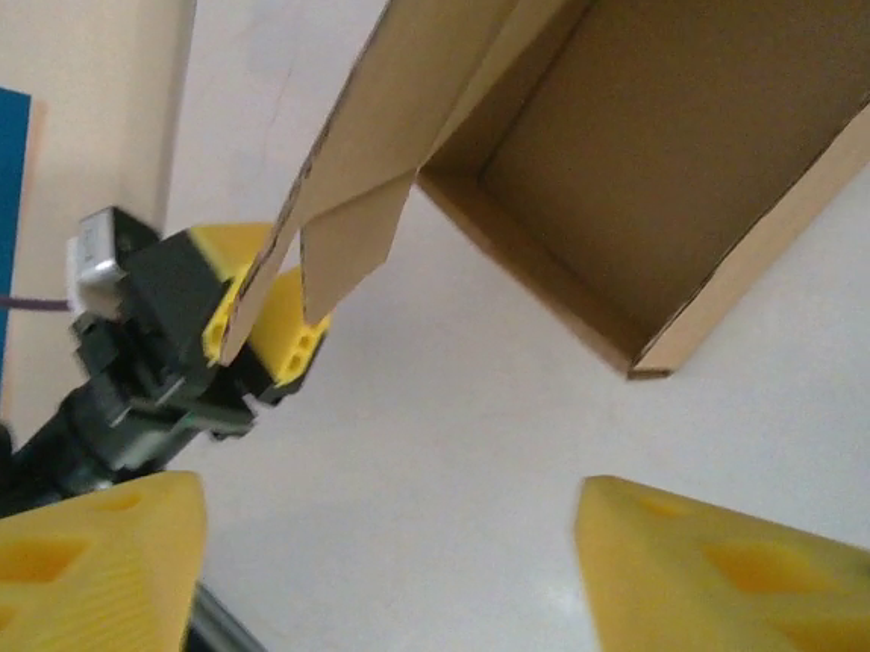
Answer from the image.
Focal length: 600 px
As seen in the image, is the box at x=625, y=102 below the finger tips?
no
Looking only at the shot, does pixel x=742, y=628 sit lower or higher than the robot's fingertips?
lower
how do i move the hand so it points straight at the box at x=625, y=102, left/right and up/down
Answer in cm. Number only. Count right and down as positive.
11.9, -2.1
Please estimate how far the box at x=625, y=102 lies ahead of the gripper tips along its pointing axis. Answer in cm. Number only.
24.3
